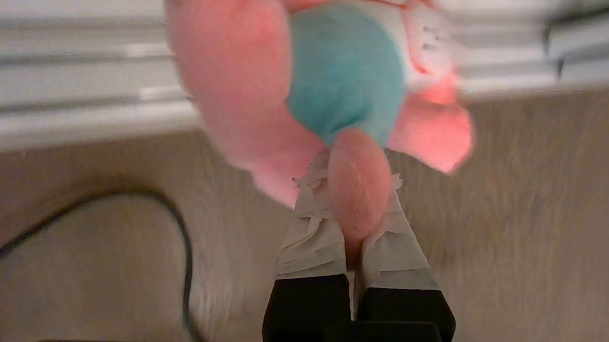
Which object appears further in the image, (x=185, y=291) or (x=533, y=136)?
(x=533, y=136)

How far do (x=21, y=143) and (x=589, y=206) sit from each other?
1033 millimetres

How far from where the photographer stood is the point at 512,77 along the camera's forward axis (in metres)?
0.525

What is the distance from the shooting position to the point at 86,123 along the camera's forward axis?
35.0cm

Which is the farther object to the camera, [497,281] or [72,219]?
[497,281]

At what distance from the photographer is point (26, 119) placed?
33.2 centimetres

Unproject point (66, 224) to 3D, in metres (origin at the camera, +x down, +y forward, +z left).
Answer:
(0.066, 0.409, 0.293)

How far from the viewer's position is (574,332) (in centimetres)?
74.3

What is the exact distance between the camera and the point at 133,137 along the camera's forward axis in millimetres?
425

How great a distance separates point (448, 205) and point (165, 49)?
0.515 m

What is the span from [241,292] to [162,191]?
0.185 m

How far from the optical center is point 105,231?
42.3cm

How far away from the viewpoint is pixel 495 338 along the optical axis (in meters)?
0.668

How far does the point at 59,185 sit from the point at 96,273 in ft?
0.392

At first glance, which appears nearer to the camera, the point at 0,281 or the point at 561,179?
the point at 0,281

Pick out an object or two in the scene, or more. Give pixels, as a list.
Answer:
- pink plush toy (342,68)

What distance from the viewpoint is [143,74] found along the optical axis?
14.11 inches

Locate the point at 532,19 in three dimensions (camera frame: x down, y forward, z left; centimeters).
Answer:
(-23.7, 51.4, -35.6)
